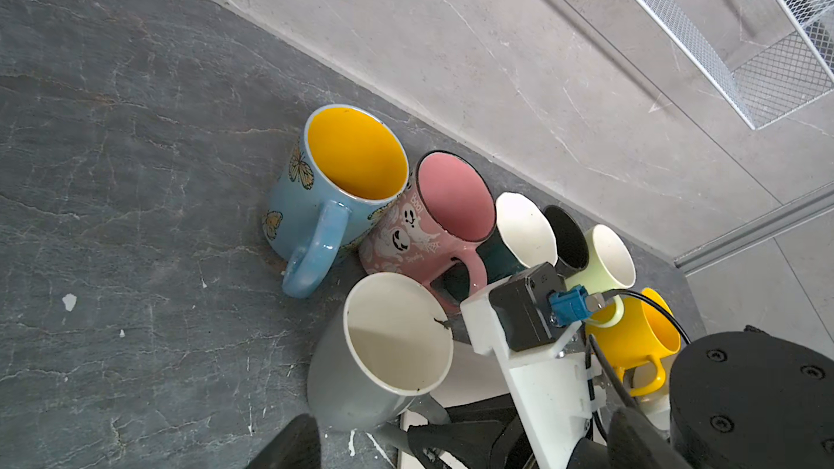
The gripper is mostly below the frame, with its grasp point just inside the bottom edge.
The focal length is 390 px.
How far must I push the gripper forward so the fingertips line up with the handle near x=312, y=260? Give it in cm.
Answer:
about 15.9 cm
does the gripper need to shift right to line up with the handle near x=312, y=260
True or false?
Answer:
false
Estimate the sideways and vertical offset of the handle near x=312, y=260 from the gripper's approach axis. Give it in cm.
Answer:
9.9 cm to the left / 5.4 cm down
